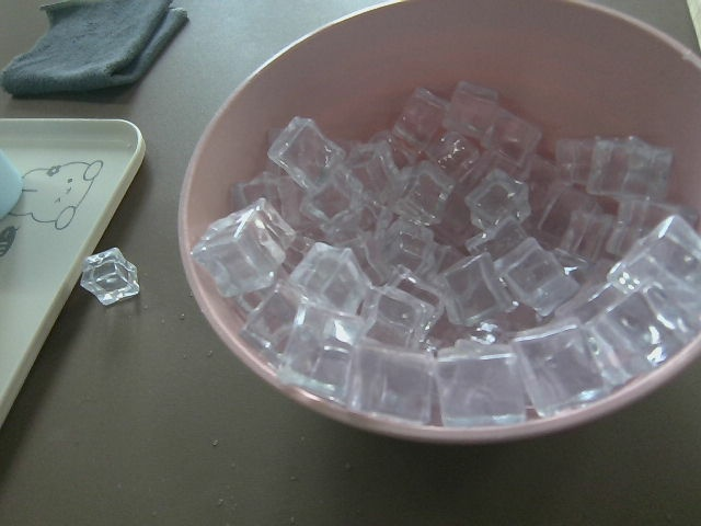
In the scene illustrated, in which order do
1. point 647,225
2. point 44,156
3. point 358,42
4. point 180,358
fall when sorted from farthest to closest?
1. point 44,156
2. point 180,358
3. point 358,42
4. point 647,225

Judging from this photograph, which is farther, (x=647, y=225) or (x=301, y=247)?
(x=301, y=247)

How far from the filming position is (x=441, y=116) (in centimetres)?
25.1

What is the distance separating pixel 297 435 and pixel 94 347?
0.422ft

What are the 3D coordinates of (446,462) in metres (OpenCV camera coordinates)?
(0.041, 0.084, 0.218)

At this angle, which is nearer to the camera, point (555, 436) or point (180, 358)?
point (555, 436)

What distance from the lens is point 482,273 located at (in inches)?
8.16

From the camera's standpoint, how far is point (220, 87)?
38.4cm

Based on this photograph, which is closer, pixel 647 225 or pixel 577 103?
pixel 647 225

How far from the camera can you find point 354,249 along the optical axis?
0.223m

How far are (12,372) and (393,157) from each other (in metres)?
0.232

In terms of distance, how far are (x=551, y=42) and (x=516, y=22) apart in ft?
0.059

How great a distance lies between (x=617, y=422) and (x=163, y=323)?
0.228 m

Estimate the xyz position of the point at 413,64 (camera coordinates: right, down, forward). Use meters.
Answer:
(0.031, -0.099, 0.250)

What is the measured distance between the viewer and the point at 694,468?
20.0 centimetres

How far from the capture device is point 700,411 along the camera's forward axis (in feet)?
0.692

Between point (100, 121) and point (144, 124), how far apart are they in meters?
0.029

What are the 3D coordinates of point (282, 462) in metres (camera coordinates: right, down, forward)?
(-0.031, 0.089, 0.230)

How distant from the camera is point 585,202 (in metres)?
0.214

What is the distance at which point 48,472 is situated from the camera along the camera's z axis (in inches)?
9.70

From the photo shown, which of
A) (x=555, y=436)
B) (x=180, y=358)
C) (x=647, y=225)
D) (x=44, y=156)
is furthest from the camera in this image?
(x=44, y=156)

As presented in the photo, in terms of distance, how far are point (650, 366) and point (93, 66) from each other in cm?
43.3

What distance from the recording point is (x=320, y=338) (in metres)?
0.160
